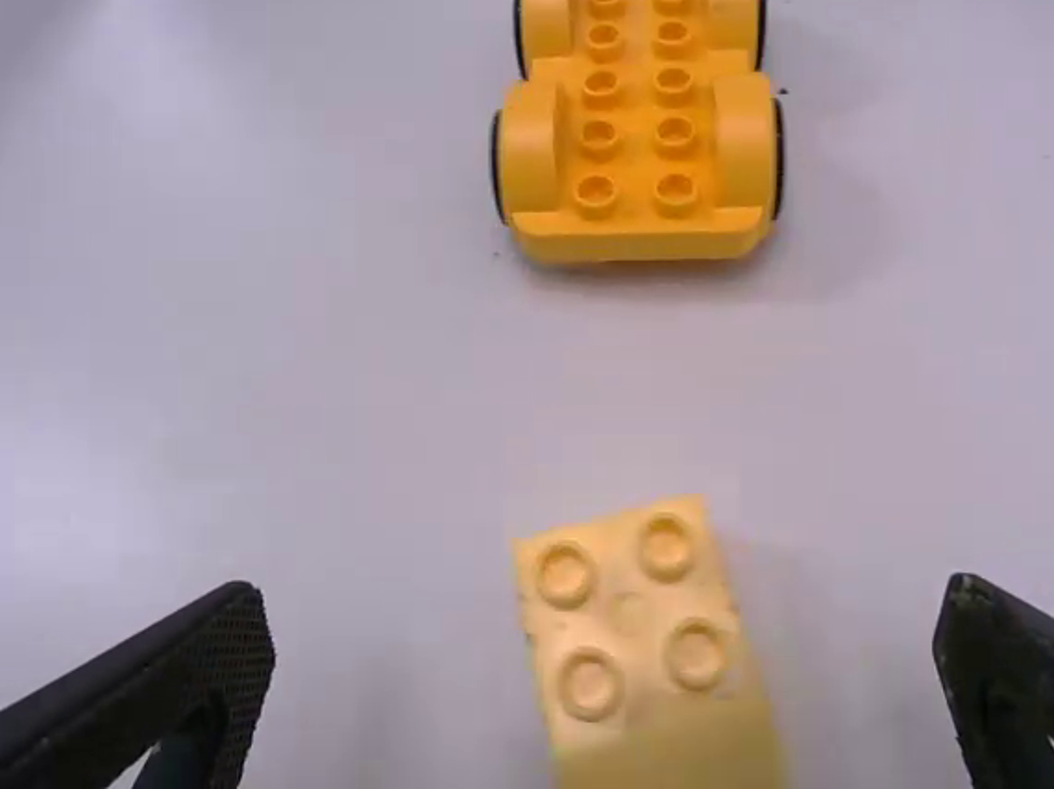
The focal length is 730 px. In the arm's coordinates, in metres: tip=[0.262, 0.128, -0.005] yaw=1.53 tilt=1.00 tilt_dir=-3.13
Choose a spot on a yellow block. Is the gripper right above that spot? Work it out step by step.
Yellow block: pixel (651, 695)
Spot straight below the gripper: (607, 638)
Offset right in the picture ≈ 0.006 m
Offset up in the picture ≈ -0.008 m
Picture right, in the arm's axes = (cos(yaw), sin(yaw)) = (cos(1.53), sin(1.53)) = (0.041, 0.999)
Picture up, in the arm's axes = (-sin(yaw), cos(yaw)) = (-0.999, 0.041)
Move = offset right × picture right + offset up × picture up = 0.006 × (0.041, 0.999) + (-0.008) × (-0.999, 0.041) = (0.008, 0.006) m
Goal = tip + move = (0.262, 0.128) + (0.008, 0.006) = (0.270, 0.134) m
Length of the move = √(0.008² + 0.006²) = 0.010 m
Lined up (within 0.02 m)? 0.010 < 0.02, so yes
